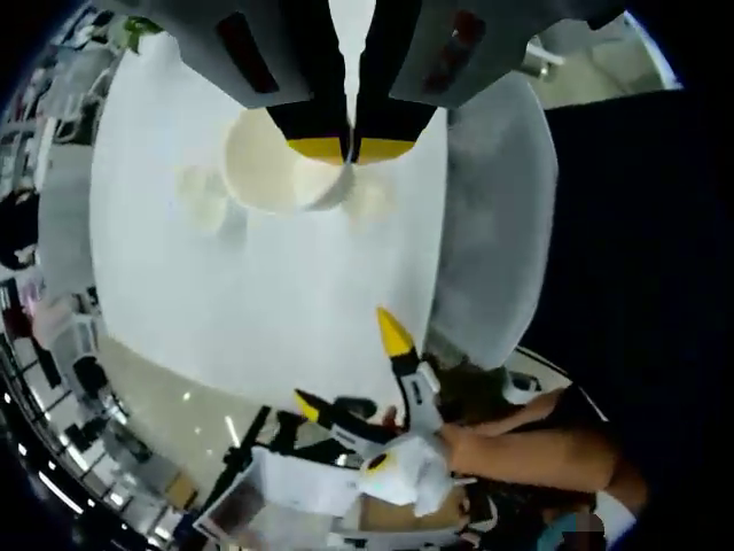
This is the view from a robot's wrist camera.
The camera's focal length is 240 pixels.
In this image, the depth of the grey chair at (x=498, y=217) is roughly 327 millimetres.
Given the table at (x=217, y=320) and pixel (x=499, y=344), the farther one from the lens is the table at (x=217, y=320).
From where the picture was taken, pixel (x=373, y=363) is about 469 millimetres away.
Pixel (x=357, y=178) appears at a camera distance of 389 millimetres.
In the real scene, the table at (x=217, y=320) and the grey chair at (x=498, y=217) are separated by 600 millimetres, point to point.
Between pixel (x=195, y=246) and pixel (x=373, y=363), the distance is 459 millimetres.
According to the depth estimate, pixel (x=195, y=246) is 452 millimetres from the camera.
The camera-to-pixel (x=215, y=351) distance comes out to 514 millimetres.
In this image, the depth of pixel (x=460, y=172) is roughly 405 millimetres.
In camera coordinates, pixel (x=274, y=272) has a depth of 445 millimetres.
